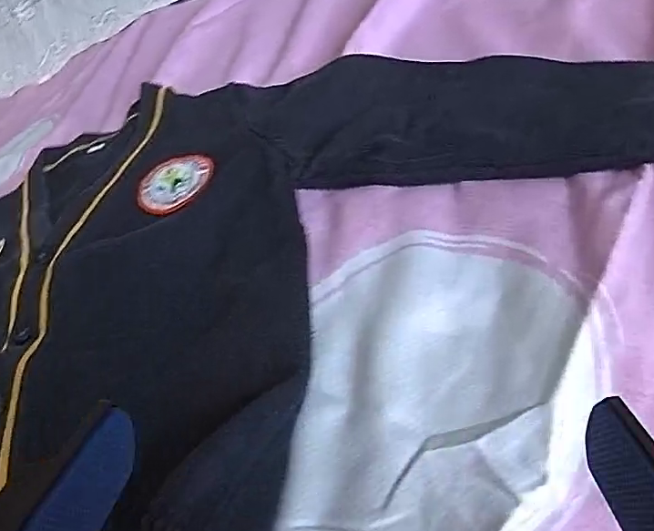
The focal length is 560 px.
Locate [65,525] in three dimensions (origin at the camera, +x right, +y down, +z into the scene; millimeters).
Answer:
(-47, 47, 85)

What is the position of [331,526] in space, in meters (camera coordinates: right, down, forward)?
(0.000, 0.100, 0.200)

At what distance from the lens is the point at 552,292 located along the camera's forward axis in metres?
0.23

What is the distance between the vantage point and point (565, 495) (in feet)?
0.56

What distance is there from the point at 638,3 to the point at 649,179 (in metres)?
0.20

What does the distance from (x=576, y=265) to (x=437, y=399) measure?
0.09 m

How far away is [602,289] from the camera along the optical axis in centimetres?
22.1

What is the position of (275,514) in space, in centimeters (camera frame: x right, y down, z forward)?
(-2.2, 10.0, 21.1)

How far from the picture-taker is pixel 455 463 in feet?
0.65

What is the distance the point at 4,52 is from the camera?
2.644ft

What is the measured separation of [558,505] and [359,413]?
0.09 metres

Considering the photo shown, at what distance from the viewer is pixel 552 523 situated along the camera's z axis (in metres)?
0.17

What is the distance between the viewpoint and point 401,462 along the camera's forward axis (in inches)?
8.13

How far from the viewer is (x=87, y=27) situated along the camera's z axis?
74.0cm

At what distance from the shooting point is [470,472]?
0.19 metres
